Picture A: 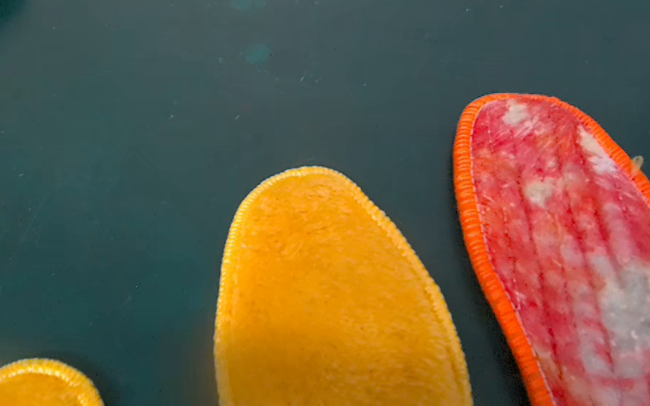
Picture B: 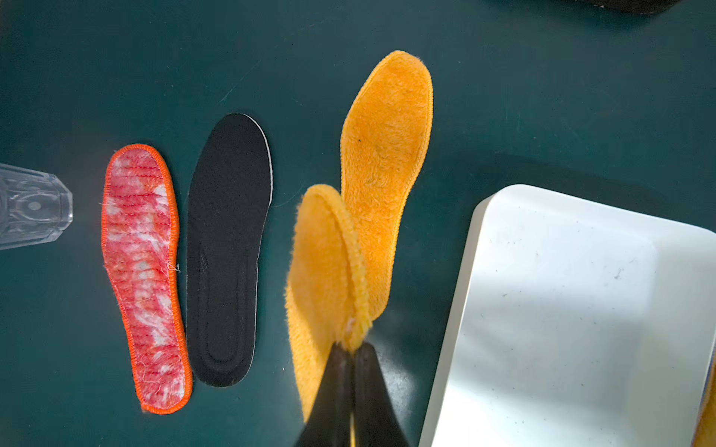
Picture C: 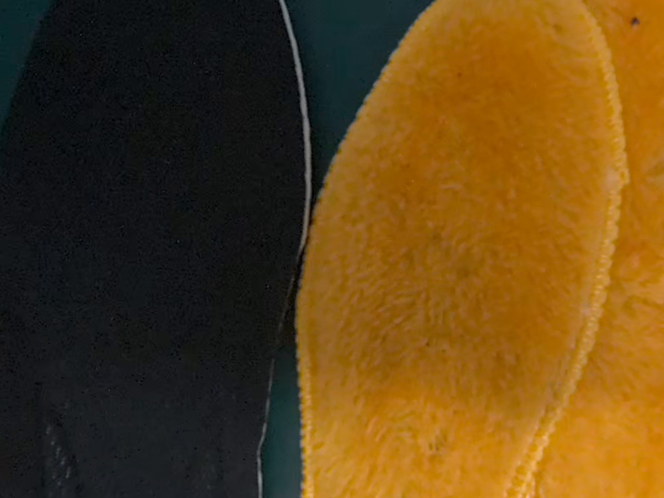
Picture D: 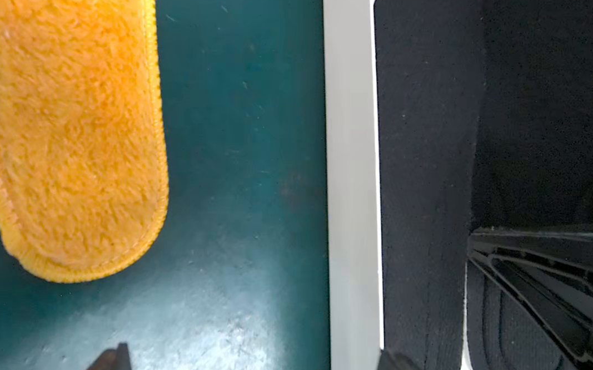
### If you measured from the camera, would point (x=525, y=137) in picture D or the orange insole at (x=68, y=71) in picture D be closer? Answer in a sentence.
Of the two, point (x=525, y=137) in picture D and the orange insole at (x=68, y=71) in picture D, the one nearest the camera is the orange insole at (x=68, y=71) in picture D.

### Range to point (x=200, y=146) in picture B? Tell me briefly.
Point (x=200, y=146) in picture B sits 9.6 inches from the camera.

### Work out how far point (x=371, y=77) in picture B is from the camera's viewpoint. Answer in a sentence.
In camera coordinates, point (x=371, y=77) in picture B has a depth of 9.3 inches.

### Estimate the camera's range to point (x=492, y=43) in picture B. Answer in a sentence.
In camera coordinates, point (x=492, y=43) in picture B has a depth of 9.1 inches.

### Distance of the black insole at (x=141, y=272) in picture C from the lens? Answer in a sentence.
By my estimate, the black insole at (x=141, y=272) in picture C is 6.5 inches from the camera.

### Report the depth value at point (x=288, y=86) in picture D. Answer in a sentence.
The picture puts point (x=288, y=86) in picture D at a depth of 6.6 inches.

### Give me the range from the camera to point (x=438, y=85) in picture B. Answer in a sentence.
The distance between the lens and point (x=438, y=85) in picture B is 9.2 inches.

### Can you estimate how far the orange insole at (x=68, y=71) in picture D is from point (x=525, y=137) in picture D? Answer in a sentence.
In the real scene, point (x=525, y=137) in picture D and the orange insole at (x=68, y=71) in picture D are separated by 8.7 inches, point to point.

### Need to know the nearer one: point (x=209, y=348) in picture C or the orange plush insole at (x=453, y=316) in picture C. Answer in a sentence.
Depth-wise, of point (x=209, y=348) in picture C and the orange plush insole at (x=453, y=316) in picture C, the nearer is the orange plush insole at (x=453, y=316) in picture C.

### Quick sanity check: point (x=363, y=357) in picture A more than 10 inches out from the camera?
Nope.

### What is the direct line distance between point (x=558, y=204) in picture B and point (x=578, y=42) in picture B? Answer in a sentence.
The distance separating point (x=558, y=204) in picture B and point (x=578, y=42) in picture B is roughly 5.6 inches.

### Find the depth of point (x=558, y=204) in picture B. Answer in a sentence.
The scene depth at point (x=558, y=204) in picture B is 8.6 inches.

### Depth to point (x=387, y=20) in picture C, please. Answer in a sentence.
The picture puts point (x=387, y=20) in picture C at a depth of 6.3 inches.

